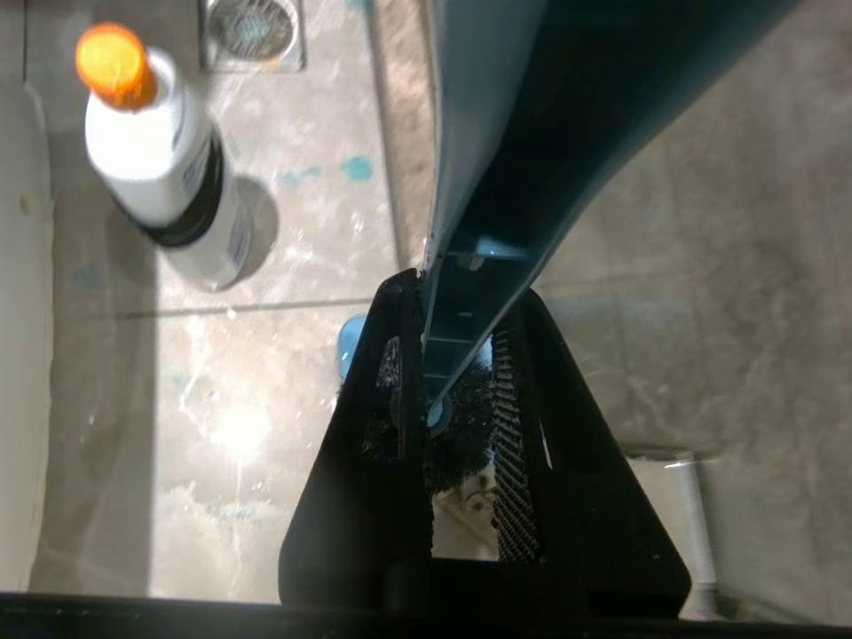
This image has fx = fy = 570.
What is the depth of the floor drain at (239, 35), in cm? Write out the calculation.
Real size ≈ 9.2 cm
Opposite edges: (203, 35), (301, 35)
Size in the image = 301 - 203 = 98 px
Distance = focal length × real size / size in the image = 570 × 9.2 / 98 = 53.5 cm
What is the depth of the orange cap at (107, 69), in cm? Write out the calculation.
Real size ≈ 3.1 cm
Opposite edges: (81, 79), (145, 57)
Size in the image = √((145 - 81)² + (79 - 57)²) = 68 px
Distance = focal length × real size / size in the image = 570 × 3.1 / 68 = 26.0 cm
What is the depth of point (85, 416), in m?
0.474
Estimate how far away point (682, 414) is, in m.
0.517
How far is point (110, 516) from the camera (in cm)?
46.5
